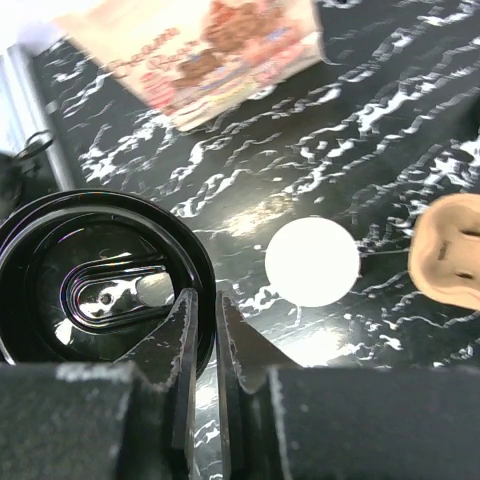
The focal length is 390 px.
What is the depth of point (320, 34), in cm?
50.4
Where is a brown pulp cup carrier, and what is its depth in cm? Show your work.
Location: (469, 249)
Endpoints: (468, 194), (468, 307)
Span in pixels = 307 - 194 = 113 px
Actual span ~ 10.6 cm
Distance = focal length * actual span / span in pixels = 390 * 10.6 / 113 = 36.6 cm
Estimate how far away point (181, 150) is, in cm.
56.0
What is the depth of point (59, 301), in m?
0.154
